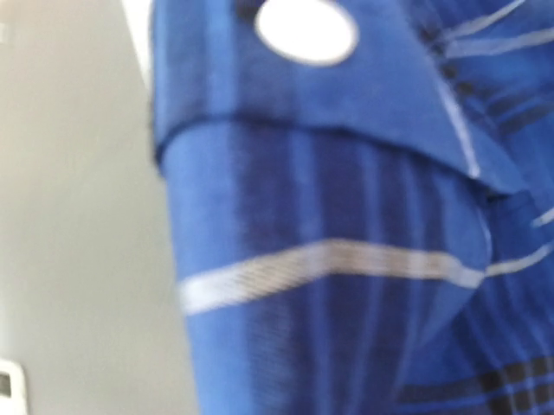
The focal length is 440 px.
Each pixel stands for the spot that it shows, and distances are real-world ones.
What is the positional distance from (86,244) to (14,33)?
13.57 inches

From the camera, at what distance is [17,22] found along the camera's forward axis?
1.659 ft

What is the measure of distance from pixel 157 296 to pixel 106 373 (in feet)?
0.303

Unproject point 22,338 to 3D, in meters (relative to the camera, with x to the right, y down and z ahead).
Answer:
(-0.265, 0.138, 0.418)

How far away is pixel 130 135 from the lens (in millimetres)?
349

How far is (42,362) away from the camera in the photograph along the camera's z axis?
393 millimetres

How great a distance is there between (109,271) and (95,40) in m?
0.224

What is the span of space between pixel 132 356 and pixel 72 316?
8.6 cm

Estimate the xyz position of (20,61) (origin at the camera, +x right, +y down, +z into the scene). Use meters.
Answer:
(-0.309, -0.179, 0.482)

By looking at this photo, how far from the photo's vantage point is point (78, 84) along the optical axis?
0.402 m

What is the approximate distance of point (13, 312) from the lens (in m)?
0.432

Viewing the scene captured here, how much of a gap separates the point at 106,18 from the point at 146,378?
12.93 inches

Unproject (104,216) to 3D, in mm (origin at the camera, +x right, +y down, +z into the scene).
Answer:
(-141, 7, 356)

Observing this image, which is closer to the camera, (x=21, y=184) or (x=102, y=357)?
(x=102, y=357)

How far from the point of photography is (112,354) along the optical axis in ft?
1.106

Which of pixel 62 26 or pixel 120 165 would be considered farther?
pixel 62 26

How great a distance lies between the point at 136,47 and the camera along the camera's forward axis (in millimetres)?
360

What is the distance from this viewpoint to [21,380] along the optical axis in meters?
0.406

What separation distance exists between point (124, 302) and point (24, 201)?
0.644 ft

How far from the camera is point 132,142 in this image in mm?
346
